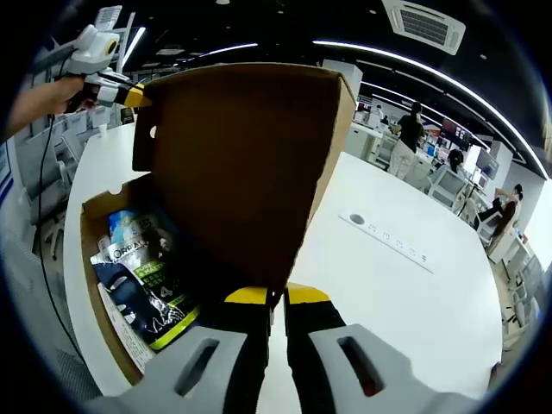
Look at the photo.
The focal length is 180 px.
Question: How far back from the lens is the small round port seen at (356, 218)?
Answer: Approximately 42.0 cm

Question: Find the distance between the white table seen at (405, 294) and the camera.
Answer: Approximately 24.3 cm

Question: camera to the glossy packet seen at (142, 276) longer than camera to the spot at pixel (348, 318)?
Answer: No

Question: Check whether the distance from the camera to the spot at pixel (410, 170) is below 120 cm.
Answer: No

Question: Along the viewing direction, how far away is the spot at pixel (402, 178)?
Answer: Approximately 218.6 cm

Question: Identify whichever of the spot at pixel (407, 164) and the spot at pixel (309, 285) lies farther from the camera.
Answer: The spot at pixel (407, 164)

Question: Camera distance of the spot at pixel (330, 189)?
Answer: Approximately 52.5 cm

